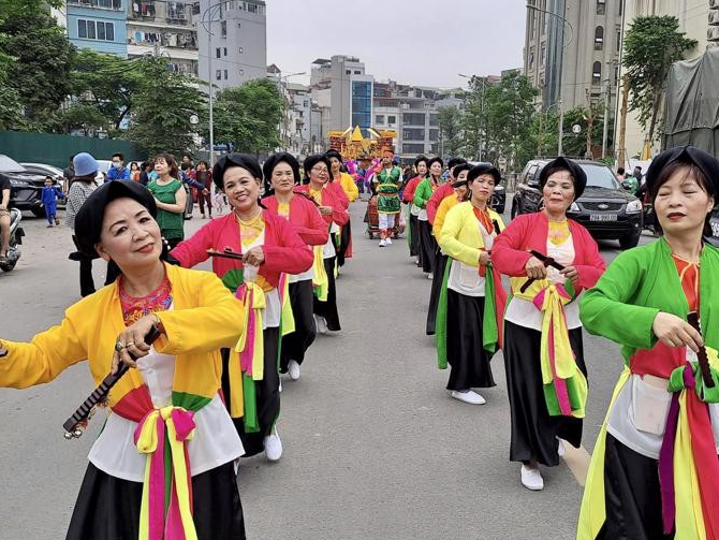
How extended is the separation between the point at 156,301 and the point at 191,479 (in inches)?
22.4

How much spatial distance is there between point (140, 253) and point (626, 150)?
3620cm

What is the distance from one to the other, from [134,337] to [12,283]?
32.1ft

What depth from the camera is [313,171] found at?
8529mm

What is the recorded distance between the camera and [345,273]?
1226 cm

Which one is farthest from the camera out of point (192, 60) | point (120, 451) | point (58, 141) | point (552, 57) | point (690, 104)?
point (192, 60)

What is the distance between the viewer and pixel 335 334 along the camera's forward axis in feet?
26.4

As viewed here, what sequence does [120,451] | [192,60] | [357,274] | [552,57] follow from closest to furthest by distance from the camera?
[120,451]
[357,274]
[552,57]
[192,60]

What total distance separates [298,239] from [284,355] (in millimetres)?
1847

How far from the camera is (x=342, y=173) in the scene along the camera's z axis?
13408 mm

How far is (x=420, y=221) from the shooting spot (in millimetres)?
12279

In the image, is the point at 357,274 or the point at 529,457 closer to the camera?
the point at 529,457

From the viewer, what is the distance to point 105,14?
199 ft

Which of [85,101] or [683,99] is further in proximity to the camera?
[85,101]

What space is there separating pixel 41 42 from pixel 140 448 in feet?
110

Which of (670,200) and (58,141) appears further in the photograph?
(58,141)

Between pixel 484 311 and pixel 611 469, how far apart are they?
294 cm

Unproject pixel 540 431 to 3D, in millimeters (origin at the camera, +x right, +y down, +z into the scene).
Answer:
(989, 879, 4179)

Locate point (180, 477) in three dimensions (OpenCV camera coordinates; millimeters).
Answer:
(-534, 620, 2344)

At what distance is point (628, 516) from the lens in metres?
2.59

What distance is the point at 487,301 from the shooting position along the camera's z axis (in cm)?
553

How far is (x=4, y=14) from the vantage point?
23569mm

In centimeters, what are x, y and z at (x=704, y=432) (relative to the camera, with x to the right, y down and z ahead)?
(111, 52, 244)
